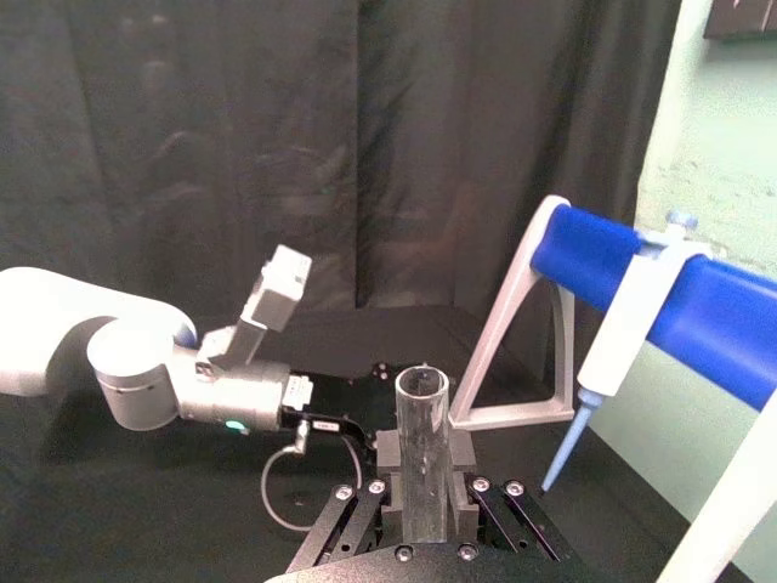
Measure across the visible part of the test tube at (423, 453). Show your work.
Actual span ≈ 1.4 cm
Opposite edges: (401, 453), (448, 453)
Span in pixels = 448 − 401 = 47 px
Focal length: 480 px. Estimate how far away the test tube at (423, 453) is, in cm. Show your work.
Distance = focal length × actual span ÷ span in pixels = 480 × 1.4 ÷ 47 = 14.3 cm
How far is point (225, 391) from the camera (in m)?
0.376
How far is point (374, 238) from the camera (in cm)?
82.9
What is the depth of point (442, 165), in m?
0.799
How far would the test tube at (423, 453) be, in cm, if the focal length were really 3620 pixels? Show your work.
Distance = focal length × actual span ÷ span in pixels = 3620 × 1.4 ÷ 47 = 107.8 cm
